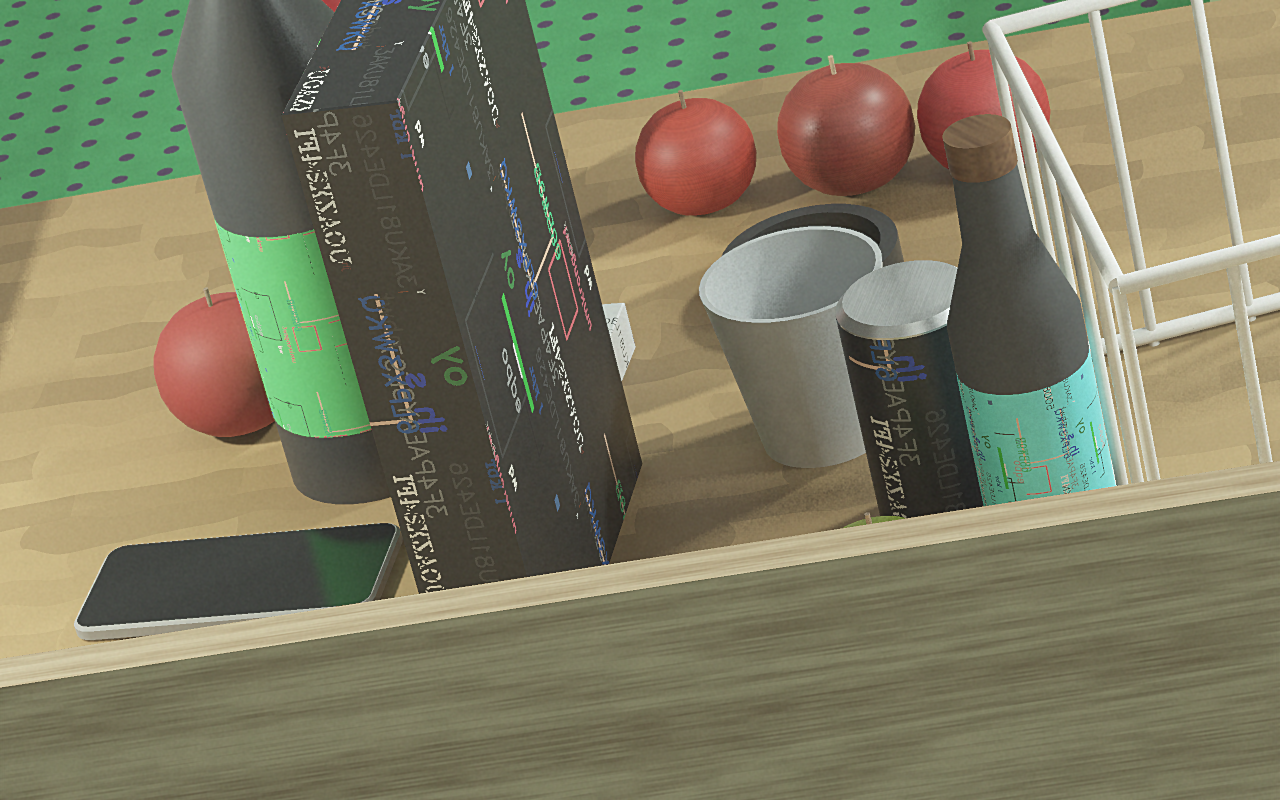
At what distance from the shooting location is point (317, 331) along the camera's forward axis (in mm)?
2192

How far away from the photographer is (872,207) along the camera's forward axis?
239.3 centimetres

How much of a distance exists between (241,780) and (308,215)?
523mm

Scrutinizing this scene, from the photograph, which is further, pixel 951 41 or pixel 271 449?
pixel 951 41

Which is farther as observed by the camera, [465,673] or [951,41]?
[951,41]

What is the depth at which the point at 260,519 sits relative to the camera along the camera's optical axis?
2.251 meters

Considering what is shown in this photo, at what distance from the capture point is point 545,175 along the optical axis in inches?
82.50

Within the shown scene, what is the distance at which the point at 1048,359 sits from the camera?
6.449 feet

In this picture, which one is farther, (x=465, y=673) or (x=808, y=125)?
(x=808, y=125)

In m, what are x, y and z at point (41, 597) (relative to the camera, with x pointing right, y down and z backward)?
(-0.297, 0.098, -2.231)

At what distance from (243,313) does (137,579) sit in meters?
0.141

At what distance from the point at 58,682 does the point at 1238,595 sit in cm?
43.7

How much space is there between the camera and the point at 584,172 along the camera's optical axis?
2.500 m

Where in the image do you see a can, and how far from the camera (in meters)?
(908, 389), 2.045 meters

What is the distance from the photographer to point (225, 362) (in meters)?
2.284

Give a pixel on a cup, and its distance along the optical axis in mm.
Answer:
[792, 337], 2128 mm

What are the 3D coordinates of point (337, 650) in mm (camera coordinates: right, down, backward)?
(-112, 93, -1660)

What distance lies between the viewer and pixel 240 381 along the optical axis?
2.286m

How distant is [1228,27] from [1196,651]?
0.901 metres
